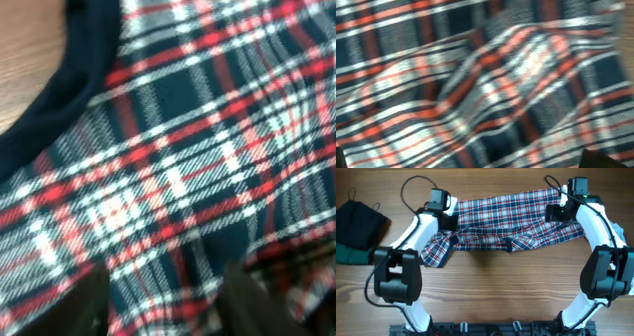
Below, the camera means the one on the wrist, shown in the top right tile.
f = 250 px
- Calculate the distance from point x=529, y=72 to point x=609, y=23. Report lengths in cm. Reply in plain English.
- A straight line from point x=529, y=72 to point x=609, y=23 would be 6.6 centimeters long.
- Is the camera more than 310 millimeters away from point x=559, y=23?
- no
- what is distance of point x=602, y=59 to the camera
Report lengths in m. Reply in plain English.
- Point x=602, y=59 has a depth from the camera of 0.179 meters.
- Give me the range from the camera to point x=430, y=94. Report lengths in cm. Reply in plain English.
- Point x=430, y=94 sits 17.2 centimeters from the camera.
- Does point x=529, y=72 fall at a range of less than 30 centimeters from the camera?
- yes
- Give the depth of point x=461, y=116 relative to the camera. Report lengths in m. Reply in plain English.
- The depth of point x=461, y=116 is 0.176 meters.
